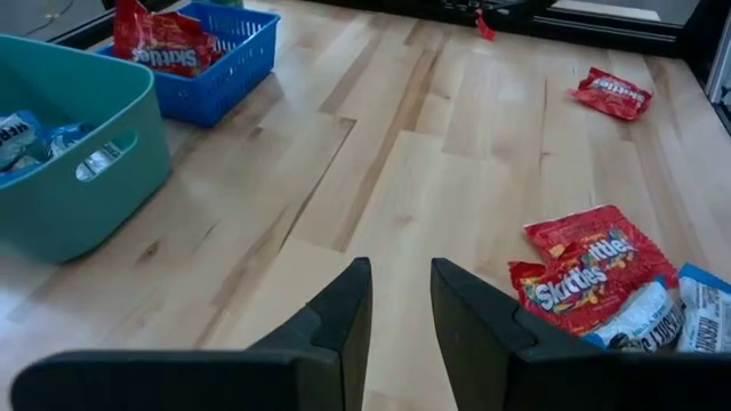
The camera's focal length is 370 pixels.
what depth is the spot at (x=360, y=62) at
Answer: 445 millimetres.
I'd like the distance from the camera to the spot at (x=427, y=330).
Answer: 222 millimetres.
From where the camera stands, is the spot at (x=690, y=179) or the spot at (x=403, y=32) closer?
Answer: The spot at (x=690, y=179).
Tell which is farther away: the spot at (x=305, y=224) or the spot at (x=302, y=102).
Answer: The spot at (x=302, y=102).
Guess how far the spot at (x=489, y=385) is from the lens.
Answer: 67 millimetres.
